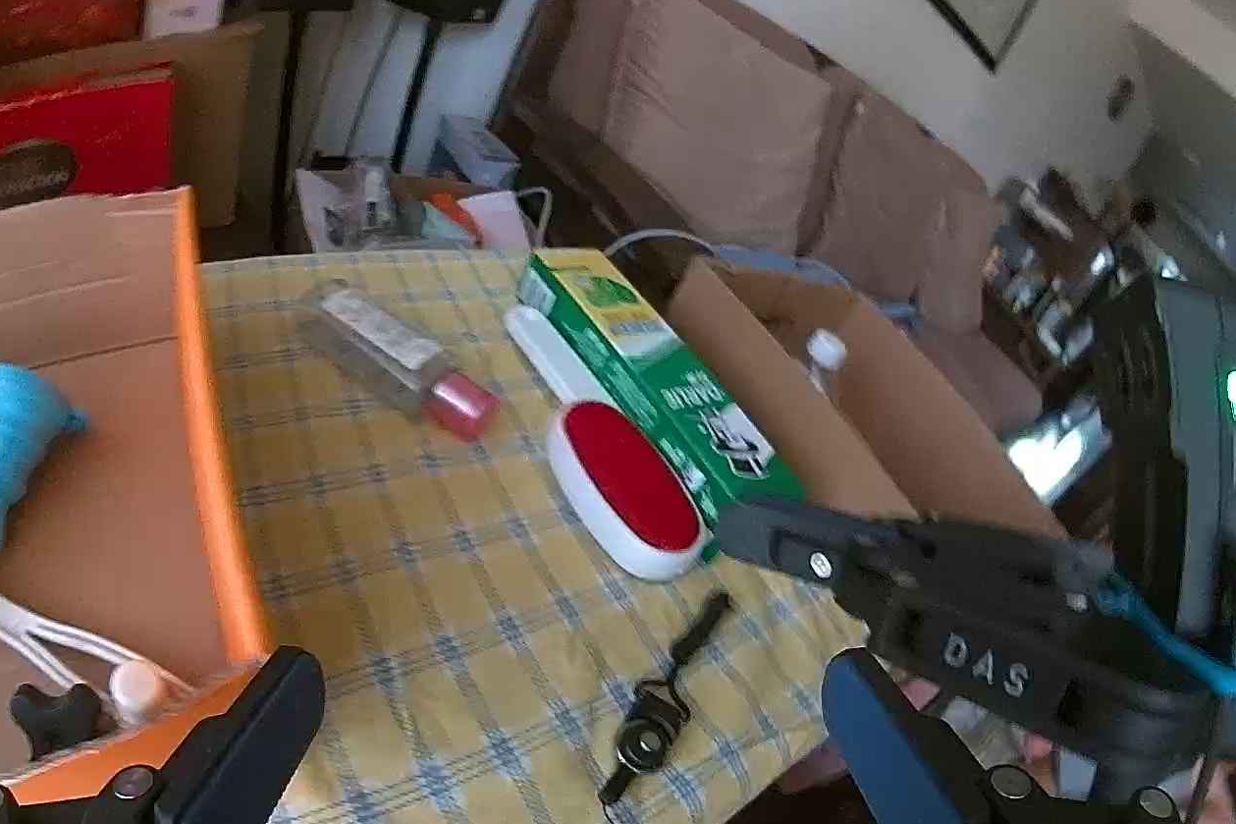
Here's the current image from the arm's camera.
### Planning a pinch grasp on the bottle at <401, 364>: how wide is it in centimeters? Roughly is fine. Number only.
4

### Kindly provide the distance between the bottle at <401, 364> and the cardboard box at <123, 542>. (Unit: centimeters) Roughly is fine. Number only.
16

